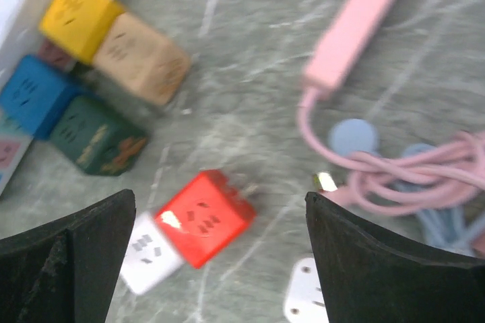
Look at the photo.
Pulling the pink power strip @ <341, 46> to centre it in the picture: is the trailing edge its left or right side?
right

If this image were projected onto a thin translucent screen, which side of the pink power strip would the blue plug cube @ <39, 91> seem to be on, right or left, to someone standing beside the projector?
left

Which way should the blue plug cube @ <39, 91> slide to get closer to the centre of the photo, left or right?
right

